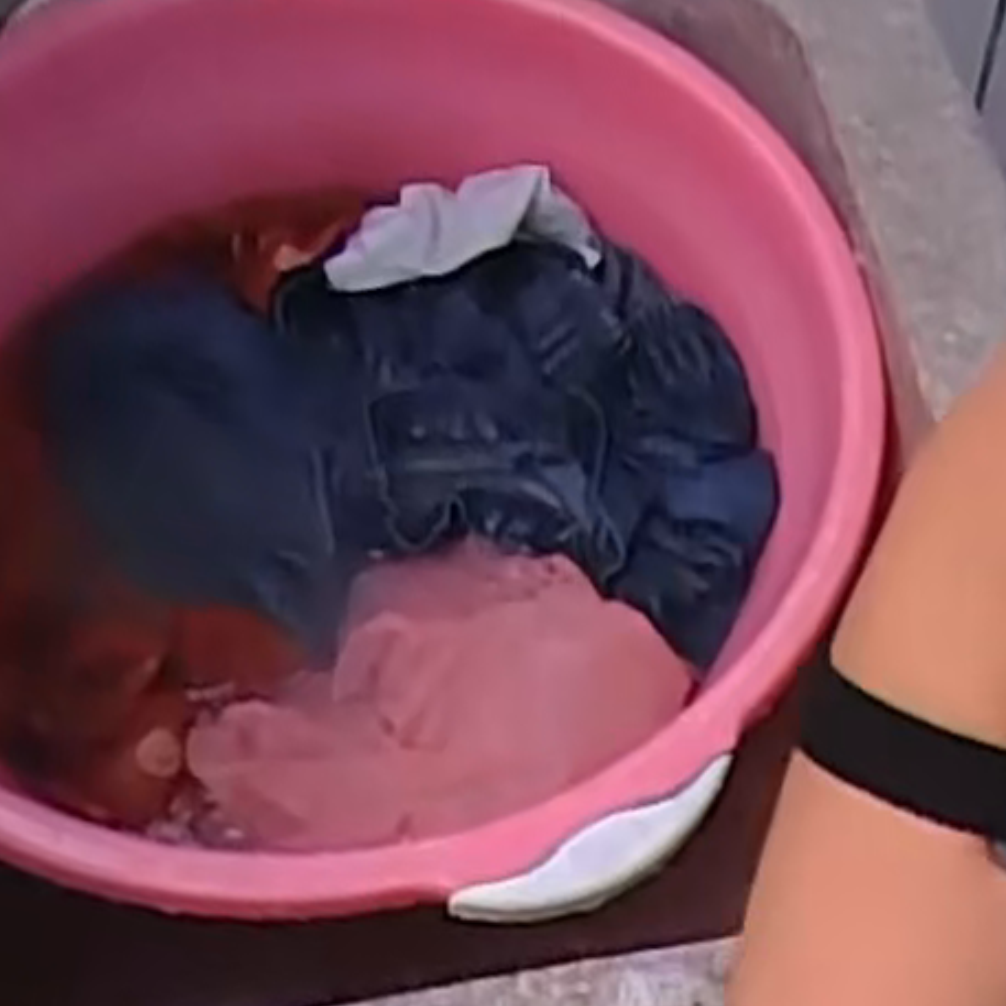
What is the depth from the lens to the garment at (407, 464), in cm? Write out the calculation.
Opposite edges: (41, 432), (777, 469)
True size across the line of sight ≈ 32.9 cm
Apparent size = sqrt((777 - 41)^2 + (469 - 432)^2) = 737 px
Focal length ≈ 1710 px
Distance = focal length * true size / apparent size = 1710 * 32.9 / 737 = 76.3 cm
